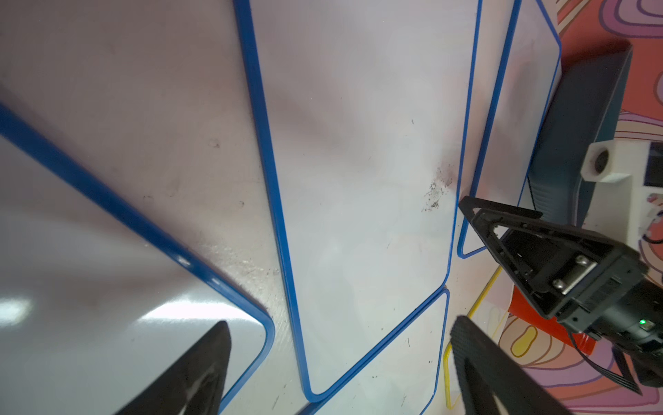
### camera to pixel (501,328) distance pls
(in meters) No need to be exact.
Somewhere near 0.60 meters.

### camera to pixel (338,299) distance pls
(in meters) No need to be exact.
0.18 meters or so.

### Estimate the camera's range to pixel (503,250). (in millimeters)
It's about 196 millimeters away.

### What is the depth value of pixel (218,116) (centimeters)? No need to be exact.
The camera is 10 centimeters from pixel (218,116).

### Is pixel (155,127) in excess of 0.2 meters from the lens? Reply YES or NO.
NO.

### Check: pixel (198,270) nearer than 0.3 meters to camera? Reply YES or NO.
YES.

